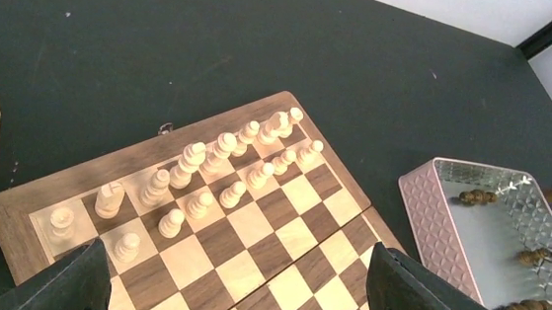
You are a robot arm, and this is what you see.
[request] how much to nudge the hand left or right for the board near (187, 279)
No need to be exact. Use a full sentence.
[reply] The lateral shift required before the jaws line up with the board near (187, 279) is 38 millimeters to the left.
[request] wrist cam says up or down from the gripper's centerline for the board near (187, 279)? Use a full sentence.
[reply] In the wrist camera image, pointing straight at the board near (187, 279) requires the gripper to move down.
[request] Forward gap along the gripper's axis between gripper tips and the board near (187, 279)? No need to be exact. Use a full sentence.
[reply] Along where the gripper points, the separation between its tips and the board near (187, 279) is 127 millimeters.
